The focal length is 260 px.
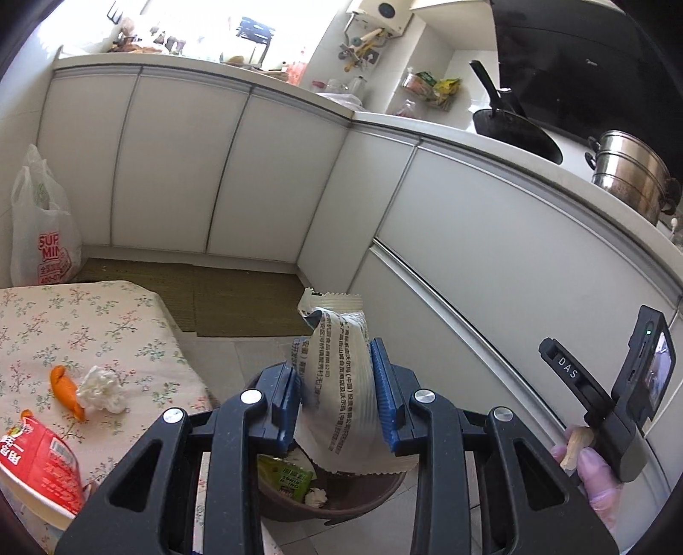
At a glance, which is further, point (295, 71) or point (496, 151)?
point (295, 71)

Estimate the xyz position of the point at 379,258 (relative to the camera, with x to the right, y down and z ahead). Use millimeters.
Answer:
(120, -67, 724)

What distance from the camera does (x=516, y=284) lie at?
1.332ft

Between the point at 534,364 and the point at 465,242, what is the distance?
287mm

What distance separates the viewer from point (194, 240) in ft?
2.890

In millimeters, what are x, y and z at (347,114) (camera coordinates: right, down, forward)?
(39, -623, 831)

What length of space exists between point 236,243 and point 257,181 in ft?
0.852

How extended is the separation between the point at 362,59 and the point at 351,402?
5.661 feet

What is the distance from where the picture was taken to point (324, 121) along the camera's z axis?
830 millimetres

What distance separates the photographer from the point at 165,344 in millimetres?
349

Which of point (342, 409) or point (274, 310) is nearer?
point (342, 409)

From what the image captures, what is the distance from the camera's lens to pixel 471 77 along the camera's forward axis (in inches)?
37.74

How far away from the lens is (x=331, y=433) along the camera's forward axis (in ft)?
0.293

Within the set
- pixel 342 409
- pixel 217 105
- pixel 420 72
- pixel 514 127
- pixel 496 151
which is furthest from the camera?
pixel 420 72

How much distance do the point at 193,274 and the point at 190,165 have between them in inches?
16.64

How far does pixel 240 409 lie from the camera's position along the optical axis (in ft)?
0.227

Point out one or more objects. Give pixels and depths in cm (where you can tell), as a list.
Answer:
- crumpled tissue [103, 391]
- brown bin [342, 504]: 35.5 cm
- green sachet [290, 478]: 42.0 cm
- white snack wrapper [337, 380]: 9.2 cm
- red-lidded noodle cup [39, 470]
- orange scrap [64, 391]

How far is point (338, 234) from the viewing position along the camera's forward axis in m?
0.902
